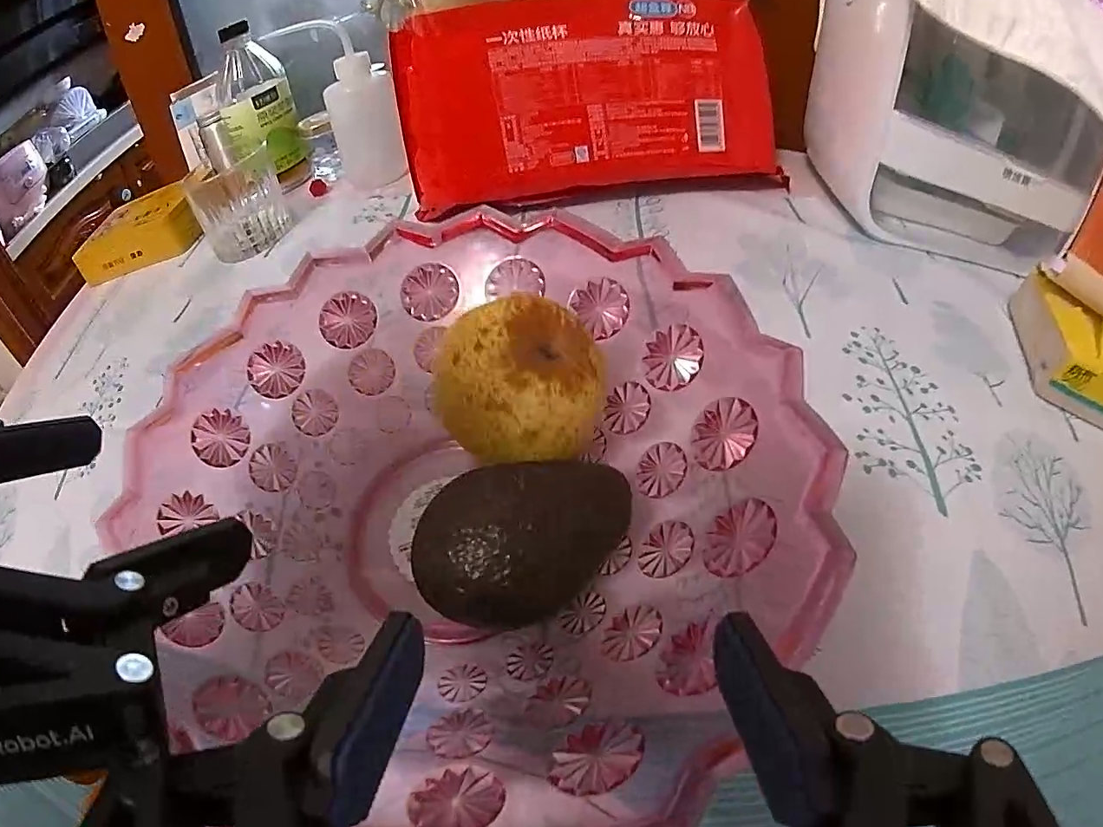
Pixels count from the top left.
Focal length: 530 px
the dark avocado depth from viewpoint (centimetres):
16.3
required jaw opening for the dark avocado (centimetres):
7.1
the pink dish depth value (centimetres):
14.3
